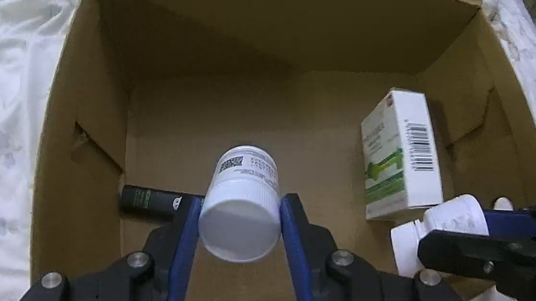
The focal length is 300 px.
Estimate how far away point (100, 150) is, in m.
0.16
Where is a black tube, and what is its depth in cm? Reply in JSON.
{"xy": [152, 200], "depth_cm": 18.3}
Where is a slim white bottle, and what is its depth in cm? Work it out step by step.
Location: (246, 186)
Opposite edges: (202, 203), (280, 204)
Apparent size = sqrt((280 - 202)^2 + (204 - 203)^2) = 78 px
Physical size: about 3.1 cm
Distance from the camera = focal length * physical size / apparent size = 300 * 3.1 / 78 = 11.9 cm
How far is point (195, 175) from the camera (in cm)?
20.1
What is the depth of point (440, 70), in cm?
22.9
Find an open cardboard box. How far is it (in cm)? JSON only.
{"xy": [286, 13], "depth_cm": 18.1}
